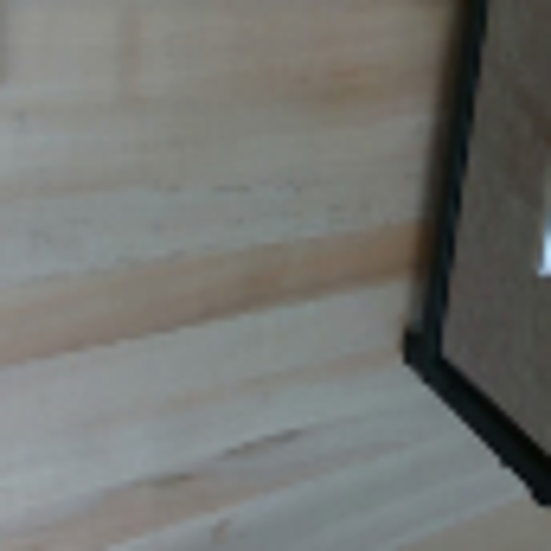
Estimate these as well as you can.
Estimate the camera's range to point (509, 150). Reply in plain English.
I'd estimate 52.6 cm.
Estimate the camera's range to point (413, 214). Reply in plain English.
I'd estimate 58.4 cm.
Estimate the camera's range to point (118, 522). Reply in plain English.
I'd estimate 51.7 cm.
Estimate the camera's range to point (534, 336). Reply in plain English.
I'd estimate 51.6 cm.
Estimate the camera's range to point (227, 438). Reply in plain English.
I'd estimate 54.7 cm.
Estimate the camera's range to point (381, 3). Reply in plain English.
I'd estimate 51.9 cm.
